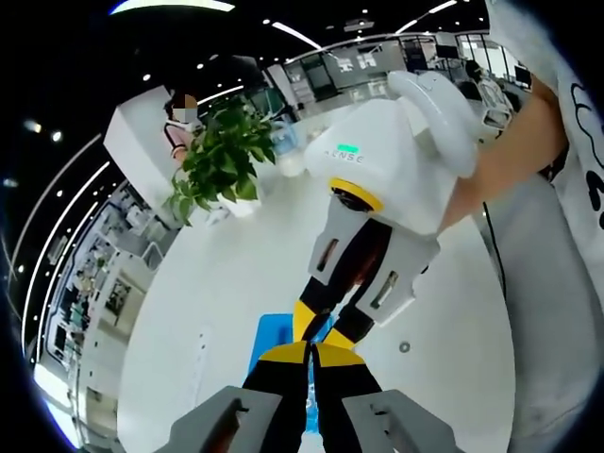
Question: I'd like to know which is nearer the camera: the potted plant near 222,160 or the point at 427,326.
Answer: the point at 427,326

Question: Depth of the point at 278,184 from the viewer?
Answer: 71.6 centimeters

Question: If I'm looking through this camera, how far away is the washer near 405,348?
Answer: 23.9 centimeters

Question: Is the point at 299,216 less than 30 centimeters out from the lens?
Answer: no

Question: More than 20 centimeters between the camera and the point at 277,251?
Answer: yes

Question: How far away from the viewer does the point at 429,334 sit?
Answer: 23.5 centimeters

